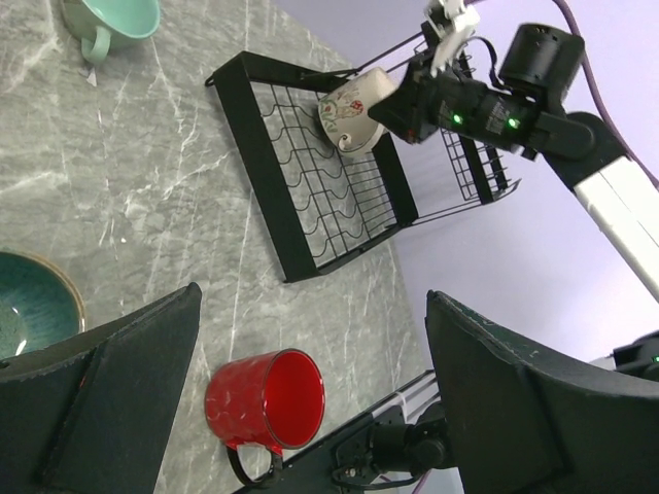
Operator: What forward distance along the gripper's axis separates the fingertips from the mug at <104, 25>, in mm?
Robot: 285 mm or so.
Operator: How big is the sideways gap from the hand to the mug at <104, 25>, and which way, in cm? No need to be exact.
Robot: It comes to 19 cm left.
